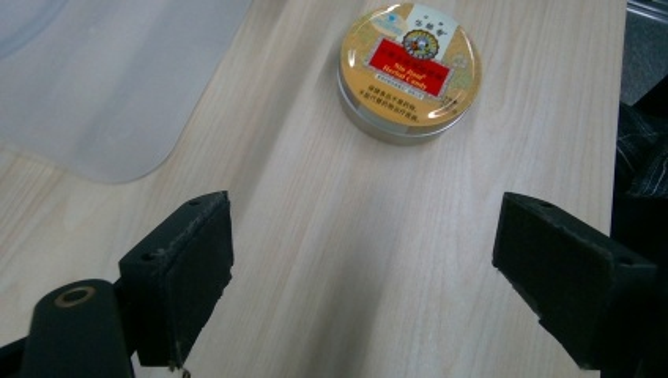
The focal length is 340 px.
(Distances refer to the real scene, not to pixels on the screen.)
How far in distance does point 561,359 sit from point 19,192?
0.262 meters

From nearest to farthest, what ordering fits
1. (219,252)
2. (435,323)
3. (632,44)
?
(219,252)
(435,323)
(632,44)

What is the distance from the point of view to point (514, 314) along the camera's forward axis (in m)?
0.159

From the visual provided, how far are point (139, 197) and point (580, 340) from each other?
0.172 m

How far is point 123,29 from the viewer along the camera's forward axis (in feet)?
0.613

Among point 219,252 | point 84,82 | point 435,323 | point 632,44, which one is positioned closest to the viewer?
point 219,252

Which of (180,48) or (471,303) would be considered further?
(180,48)

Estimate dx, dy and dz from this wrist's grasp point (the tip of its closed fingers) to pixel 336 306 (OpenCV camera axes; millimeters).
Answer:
(-9, 45, 41)

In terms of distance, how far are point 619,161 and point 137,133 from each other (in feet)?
1.050

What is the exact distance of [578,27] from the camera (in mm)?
211

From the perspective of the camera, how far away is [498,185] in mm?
177

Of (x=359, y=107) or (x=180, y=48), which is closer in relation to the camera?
(x=359, y=107)

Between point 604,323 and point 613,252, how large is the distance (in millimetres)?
14

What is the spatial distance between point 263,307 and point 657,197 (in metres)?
0.274

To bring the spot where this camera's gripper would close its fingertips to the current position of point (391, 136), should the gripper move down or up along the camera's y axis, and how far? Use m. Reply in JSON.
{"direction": "up", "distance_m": 0.033}

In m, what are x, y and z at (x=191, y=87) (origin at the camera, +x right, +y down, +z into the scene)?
(-0.075, -0.054, 0.180)

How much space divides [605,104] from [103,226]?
0.275 meters

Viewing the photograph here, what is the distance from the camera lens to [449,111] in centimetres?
16.0

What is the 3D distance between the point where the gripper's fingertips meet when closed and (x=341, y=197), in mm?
56

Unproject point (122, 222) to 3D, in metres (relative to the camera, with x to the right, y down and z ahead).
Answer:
(-0.098, 0.016, 0.158)

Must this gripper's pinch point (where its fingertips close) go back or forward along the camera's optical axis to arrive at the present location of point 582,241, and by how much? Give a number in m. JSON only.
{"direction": "back", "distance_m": 0.045}

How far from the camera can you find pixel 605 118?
0.193 metres

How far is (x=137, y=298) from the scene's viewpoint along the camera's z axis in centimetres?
6.3

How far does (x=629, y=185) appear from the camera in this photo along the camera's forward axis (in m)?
0.241

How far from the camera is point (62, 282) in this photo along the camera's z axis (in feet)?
0.488

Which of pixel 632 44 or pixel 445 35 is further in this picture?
pixel 632 44

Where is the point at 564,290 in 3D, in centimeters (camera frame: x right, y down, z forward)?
(4.9, 2.2, 7.3)
